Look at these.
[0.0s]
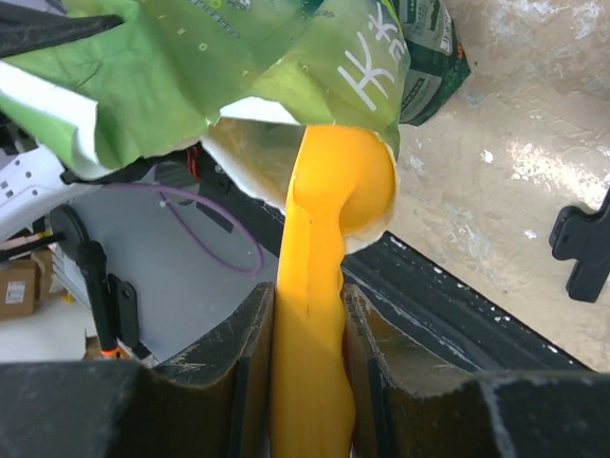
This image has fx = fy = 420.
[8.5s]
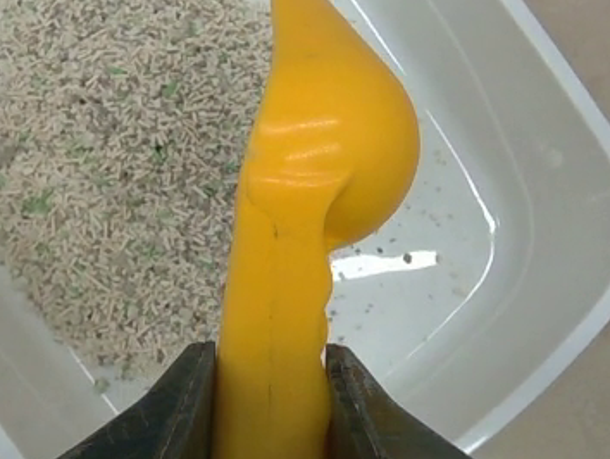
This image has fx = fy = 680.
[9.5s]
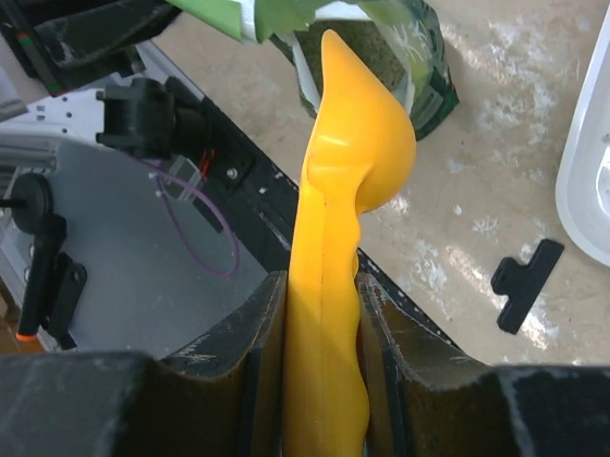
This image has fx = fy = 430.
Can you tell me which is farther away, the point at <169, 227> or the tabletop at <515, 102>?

point at <169, 227>

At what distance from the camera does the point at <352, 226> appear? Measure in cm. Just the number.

14.3

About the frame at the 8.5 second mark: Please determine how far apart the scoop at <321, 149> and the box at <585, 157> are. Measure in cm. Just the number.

17.7

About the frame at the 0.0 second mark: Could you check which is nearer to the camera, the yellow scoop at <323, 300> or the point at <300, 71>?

yellow scoop at <323, 300>

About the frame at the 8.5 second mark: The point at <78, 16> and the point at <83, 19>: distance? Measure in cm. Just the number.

0.3

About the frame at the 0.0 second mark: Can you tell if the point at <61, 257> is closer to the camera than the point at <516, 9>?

Nope.

